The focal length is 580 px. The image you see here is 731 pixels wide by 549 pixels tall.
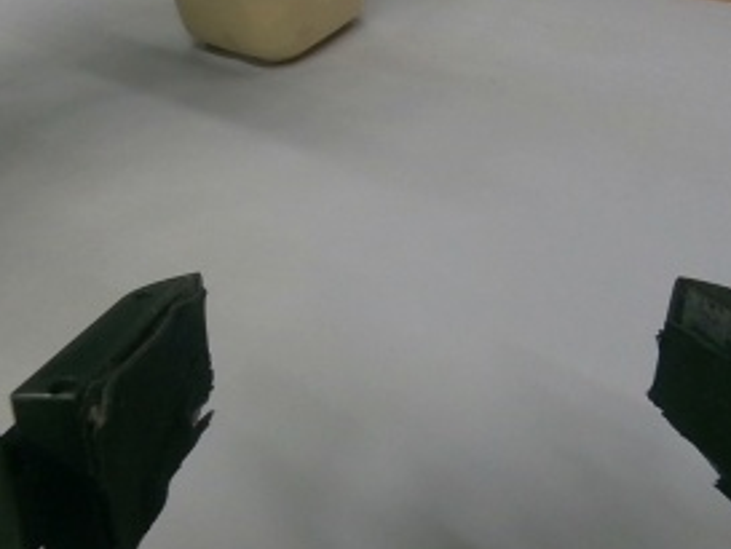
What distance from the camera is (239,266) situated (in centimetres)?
20.4

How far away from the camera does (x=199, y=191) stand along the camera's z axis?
0.24m

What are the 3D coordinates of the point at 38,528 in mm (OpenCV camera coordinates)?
(-38, 29, 67)

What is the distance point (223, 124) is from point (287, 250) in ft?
0.31

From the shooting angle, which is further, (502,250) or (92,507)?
(502,250)

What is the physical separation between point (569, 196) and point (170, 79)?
0.21 meters

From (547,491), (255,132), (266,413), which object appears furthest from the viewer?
(255,132)

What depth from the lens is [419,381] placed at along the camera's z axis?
16.6 cm

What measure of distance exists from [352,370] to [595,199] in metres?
0.11

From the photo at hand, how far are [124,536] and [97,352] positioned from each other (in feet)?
0.07

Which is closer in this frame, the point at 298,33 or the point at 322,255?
the point at 322,255

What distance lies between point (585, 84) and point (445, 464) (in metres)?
0.20

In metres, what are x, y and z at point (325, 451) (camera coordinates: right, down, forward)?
(-0.011, 0.047, 0.153)

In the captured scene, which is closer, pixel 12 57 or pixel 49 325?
pixel 49 325

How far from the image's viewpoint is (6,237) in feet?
0.74

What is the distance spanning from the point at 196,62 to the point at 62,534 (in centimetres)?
29.4

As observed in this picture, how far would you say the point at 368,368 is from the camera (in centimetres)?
17.0

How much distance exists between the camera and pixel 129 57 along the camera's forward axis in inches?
12.90

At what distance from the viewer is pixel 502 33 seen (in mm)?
315

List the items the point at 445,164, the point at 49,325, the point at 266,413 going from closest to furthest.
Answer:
1. the point at 266,413
2. the point at 49,325
3. the point at 445,164

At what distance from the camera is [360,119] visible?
0.26 m

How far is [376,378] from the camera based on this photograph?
168mm

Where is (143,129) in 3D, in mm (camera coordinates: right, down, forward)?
(-103, -67, 272)
